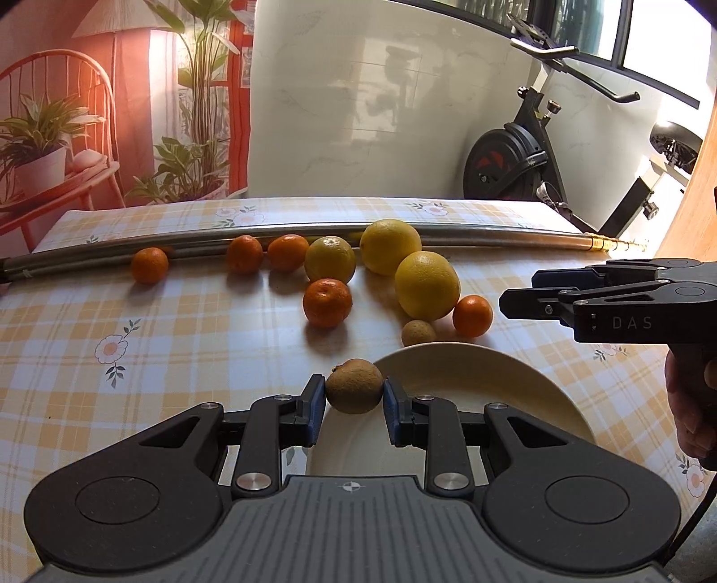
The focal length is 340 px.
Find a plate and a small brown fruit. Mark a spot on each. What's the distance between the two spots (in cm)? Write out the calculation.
Plate: pixel (471, 375), depth ≈ 23.3 cm
Small brown fruit: pixel (354, 385), depth ≈ 14.0 cm
Gap across the image ≈ 8.9 cm
Depth gap = 23.3 - 14.0 = 9.3 cm
Straight-line distance = sqrt(gap across the image^2 + depth gap^2) = sqrt(8.9^2 + 9.3^2) = 12.9 cm
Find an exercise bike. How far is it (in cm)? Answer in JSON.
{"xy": [511, 163], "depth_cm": 113.1}
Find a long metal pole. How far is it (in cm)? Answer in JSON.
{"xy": [207, 241], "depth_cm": 30.9}
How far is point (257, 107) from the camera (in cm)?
112.1
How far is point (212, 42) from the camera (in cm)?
69.0
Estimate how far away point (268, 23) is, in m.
0.901
